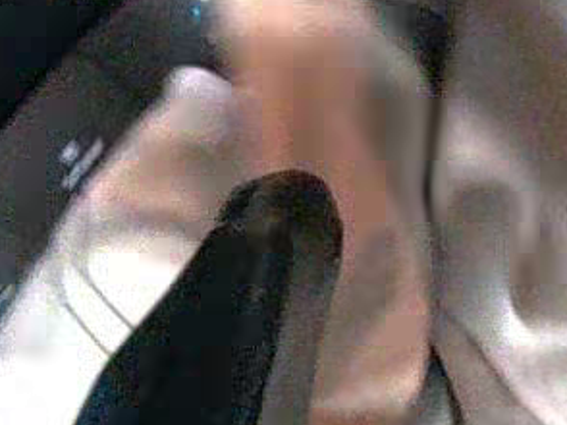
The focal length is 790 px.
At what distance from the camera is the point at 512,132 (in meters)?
0.13

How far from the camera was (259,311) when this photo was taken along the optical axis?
0.237 feet

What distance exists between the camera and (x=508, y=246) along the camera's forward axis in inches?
5.59

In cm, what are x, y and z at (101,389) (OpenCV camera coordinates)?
(-1.5, 1.4, 6.9)

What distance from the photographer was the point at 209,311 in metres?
0.07

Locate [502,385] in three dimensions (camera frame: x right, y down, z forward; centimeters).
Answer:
(4.3, 3.4, 15.4)

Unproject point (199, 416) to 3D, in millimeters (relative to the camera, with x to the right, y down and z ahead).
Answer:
(-6, 16, 65)

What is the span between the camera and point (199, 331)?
0.234 feet

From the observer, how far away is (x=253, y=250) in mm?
80

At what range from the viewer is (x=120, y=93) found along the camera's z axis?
31.8 cm

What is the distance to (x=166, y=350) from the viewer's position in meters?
0.07

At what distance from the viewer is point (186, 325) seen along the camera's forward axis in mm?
72
